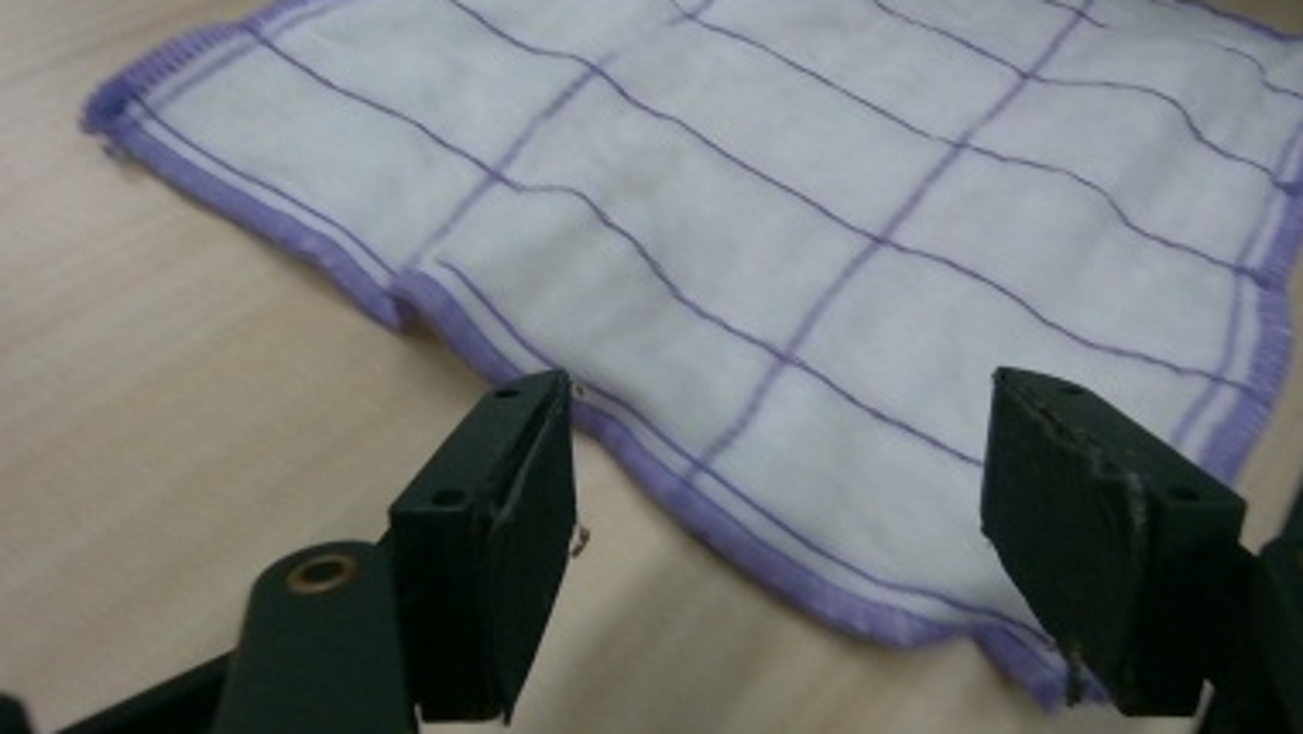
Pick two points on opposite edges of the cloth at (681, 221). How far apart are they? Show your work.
Actual span ≈ 29.1 cm
Endpoints: (131, 69), (1277, 386)
Span in pixels = √((1277 - 131)² + (386 - 69)²) = 1189 px
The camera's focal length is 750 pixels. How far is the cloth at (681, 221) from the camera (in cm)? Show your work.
Distance = focal length × actual span / span in pixels = 750 × 29.1 / 1189 = 18.4 cm
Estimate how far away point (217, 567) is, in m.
0.13
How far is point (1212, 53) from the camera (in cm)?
25.1
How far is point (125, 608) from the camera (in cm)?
12.1
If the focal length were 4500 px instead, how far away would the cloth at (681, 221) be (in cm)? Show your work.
Distance = focal length × actual span / span in pixels = 4500 × 29.1 / 1189 = 110.1 cm
